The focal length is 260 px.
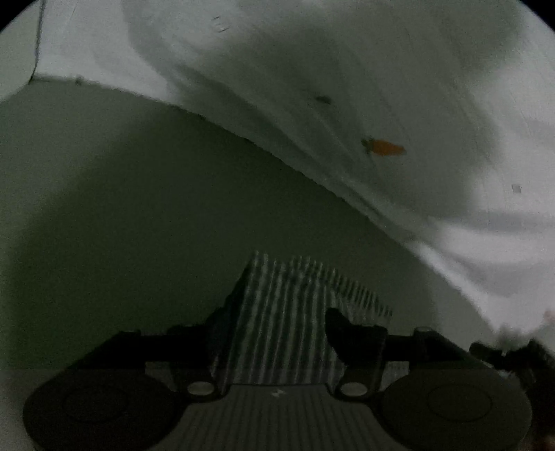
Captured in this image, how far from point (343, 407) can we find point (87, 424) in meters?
0.061

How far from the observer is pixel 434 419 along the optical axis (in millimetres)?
42

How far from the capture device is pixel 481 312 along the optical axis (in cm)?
57.5

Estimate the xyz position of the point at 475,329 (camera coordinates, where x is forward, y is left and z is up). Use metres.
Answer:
(0.524, -0.530, -0.217)

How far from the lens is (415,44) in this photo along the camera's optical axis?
0.210 m

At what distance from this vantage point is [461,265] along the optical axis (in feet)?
1.576

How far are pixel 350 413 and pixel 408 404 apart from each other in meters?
0.015

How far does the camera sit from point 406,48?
0.219 metres

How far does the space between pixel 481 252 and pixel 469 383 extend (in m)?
0.542

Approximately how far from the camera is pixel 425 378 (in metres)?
0.057

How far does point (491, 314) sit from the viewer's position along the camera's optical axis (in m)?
0.559

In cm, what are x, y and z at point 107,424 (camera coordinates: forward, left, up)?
(3.8, 3.8, -4.0)

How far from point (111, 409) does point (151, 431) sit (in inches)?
0.51

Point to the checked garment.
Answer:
(288, 312)

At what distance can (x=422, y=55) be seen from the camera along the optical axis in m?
0.219
